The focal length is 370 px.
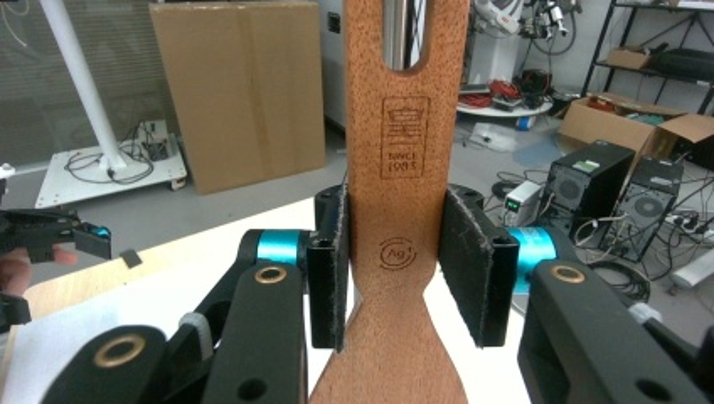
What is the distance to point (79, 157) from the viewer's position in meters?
2.139

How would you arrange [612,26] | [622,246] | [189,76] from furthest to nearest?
[612,26], [189,76], [622,246]

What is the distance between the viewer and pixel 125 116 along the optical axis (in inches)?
90.38

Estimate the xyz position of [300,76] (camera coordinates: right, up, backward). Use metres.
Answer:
(-0.290, 0.644, -1.885)

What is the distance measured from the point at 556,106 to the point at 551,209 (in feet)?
5.608

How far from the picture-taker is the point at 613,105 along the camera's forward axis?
7.649ft

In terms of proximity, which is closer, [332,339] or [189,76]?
[332,339]

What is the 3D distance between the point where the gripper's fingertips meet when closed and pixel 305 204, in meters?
0.622

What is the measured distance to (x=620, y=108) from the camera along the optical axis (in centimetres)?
230.8

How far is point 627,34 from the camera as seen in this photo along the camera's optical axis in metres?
2.634

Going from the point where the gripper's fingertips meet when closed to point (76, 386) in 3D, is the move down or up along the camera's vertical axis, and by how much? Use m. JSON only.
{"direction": "down", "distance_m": 0.016}

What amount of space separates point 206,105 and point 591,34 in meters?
2.826

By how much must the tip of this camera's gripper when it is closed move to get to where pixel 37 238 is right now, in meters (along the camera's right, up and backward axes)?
(-0.317, -0.029, -0.238)

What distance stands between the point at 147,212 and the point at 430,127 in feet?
6.622

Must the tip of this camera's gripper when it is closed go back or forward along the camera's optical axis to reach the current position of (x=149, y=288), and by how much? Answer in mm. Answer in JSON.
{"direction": "forward", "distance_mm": 413}

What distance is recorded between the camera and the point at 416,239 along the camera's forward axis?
0.096 meters

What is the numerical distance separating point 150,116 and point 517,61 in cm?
288.2

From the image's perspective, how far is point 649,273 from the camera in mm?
1463

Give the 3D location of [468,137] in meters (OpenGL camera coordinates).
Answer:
(0.810, 0.464, -2.643)

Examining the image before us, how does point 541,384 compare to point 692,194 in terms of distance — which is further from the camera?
point 692,194

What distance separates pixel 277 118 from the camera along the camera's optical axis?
1.936 meters

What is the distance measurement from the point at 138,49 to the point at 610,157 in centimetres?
255.5

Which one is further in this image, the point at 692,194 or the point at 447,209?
the point at 692,194

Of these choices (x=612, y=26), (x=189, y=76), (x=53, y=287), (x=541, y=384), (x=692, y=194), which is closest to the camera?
(x=541, y=384)

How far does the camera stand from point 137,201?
190.0 centimetres

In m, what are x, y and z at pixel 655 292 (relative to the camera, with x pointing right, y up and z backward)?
(1.138, -0.346, -1.382)

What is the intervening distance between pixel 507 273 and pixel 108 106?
2.719 metres
